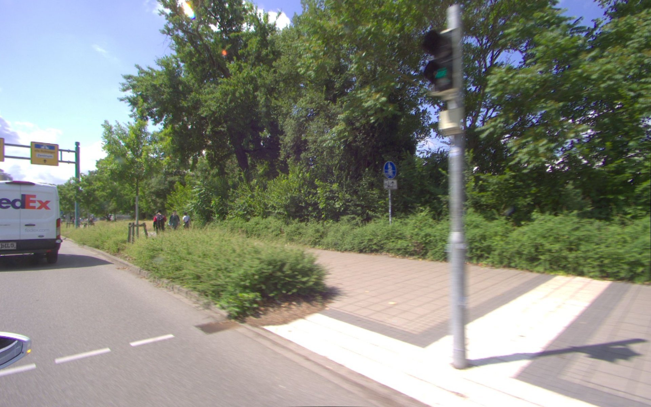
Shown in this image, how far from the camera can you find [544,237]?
7.80m

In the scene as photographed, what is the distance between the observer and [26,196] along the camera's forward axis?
9924 mm

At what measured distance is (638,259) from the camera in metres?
6.41

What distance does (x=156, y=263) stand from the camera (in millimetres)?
8178

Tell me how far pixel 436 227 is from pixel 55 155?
104 feet

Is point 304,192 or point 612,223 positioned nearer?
point 612,223

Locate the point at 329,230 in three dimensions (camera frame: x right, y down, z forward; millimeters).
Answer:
(130, 822, 13896)

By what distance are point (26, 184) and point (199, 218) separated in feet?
43.9

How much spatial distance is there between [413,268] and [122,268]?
26.8 feet

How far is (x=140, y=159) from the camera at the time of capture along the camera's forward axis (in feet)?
40.2

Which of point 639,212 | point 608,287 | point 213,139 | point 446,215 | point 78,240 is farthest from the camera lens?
point 213,139

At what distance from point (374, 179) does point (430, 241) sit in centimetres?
416

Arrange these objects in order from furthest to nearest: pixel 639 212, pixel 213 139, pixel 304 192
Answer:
1. pixel 213 139
2. pixel 304 192
3. pixel 639 212

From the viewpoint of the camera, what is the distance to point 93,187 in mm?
22760

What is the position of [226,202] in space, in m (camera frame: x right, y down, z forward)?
(-6.33, -0.43, 21.28)

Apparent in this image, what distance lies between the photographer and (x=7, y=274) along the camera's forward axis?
340 inches

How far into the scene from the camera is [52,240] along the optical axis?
33.5ft

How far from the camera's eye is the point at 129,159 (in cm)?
1285

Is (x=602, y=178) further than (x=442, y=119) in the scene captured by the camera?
Yes

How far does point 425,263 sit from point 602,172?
452cm

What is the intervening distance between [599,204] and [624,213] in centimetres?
71

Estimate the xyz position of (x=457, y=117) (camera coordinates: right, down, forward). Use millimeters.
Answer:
(1268, -857, 3205)

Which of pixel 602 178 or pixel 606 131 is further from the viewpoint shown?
pixel 606 131
